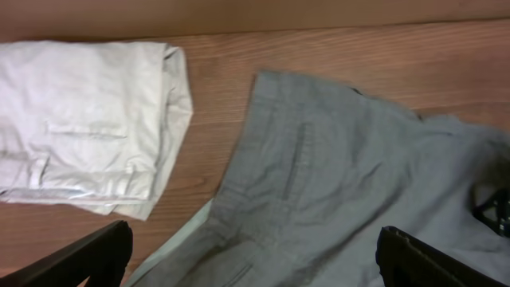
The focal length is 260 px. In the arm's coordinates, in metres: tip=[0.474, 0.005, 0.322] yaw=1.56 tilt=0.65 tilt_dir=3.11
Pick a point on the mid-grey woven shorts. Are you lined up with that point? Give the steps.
Mid-grey woven shorts: at (347, 167)
Spot straight below the gripper: (250, 203)
Offset right in the picture ≈ 0.159 m
Offset up in the picture ≈ 0.060 m
Picture right, in the arm's axes = (cos(yaw), sin(yaw)) = (cos(1.56), sin(1.56)) = (0.011, 1.000)
Picture up, in the arm's axes = (-sin(yaw), cos(yaw)) = (-1.000, 0.011)
Move = offset right × picture right + offset up × picture up = 0.159 × (0.011, 1.000) + 0.060 × (-1.000, 0.011) = (-0.058, 0.160) m
Target = tip + move = (0.474, 0.005) + (-0.058, 0.160) = (0.416, 0.165) m
Length of the move = √((-0.058)² + 0.160²) = 0.170 m
Lined up (within 0.02 m)? 0.170 ≥ 0.02, so no
